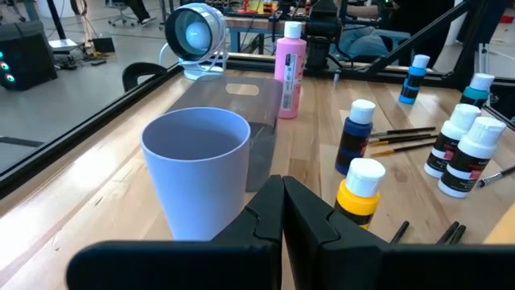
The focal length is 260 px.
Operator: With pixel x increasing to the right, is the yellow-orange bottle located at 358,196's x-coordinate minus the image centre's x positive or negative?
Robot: Positive.
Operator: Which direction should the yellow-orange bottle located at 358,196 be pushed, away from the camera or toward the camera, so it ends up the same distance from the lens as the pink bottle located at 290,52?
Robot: Away from the camera.
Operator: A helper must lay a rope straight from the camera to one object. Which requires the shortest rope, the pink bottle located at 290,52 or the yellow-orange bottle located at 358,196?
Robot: The yellow-orange bottle.
